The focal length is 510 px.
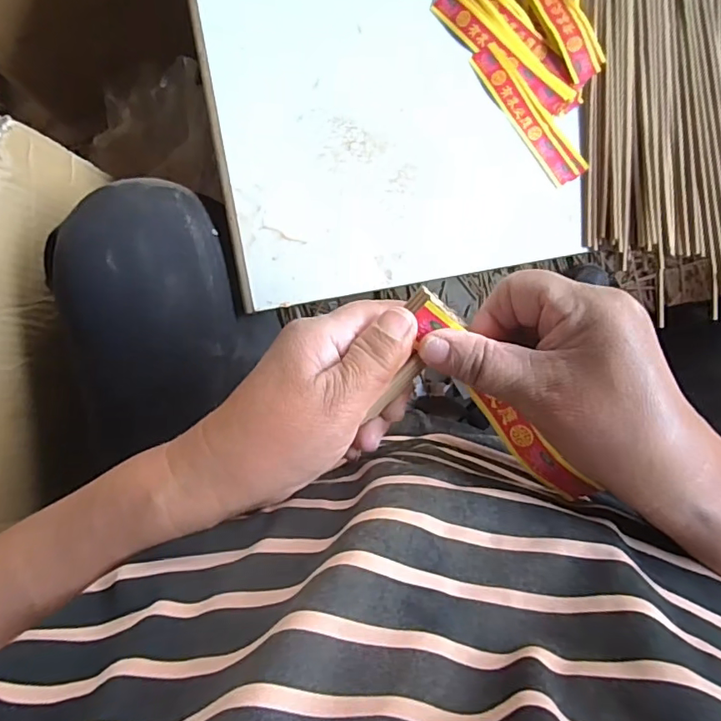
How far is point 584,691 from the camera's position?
0.530ft

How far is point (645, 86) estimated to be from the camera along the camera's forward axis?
37.7cm

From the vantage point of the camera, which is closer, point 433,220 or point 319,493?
point 319,493

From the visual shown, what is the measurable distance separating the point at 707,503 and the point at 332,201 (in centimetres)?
29.6

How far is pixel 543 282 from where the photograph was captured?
0.20 m

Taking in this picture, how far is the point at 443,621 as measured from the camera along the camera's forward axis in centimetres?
17.6

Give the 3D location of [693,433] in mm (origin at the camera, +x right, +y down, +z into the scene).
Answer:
(127, 28, 196)

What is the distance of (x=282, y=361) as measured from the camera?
204 mm

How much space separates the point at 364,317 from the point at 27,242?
338 mm

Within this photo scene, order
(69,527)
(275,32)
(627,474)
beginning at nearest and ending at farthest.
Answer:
(627,474), (69,527), (275,32)

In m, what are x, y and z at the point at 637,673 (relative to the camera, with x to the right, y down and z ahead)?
(0.084, 0.095, 0.159)

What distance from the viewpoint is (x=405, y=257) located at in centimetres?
37.6

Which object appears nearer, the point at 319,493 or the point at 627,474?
the point at 627,474

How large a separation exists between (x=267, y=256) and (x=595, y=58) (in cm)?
28.7

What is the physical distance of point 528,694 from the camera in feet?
0.50

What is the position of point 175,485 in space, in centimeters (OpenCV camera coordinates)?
(-7.2, 4.8, 20.2)

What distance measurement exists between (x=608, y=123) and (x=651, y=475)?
30.4 cm

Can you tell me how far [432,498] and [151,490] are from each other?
11.0cm

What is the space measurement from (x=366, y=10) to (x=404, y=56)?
0.151 ft

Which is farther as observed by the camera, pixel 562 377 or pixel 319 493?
pixel 319 493

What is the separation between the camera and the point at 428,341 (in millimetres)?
213

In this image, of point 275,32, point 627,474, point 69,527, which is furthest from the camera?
point 275,32

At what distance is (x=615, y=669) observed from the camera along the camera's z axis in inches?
6.38
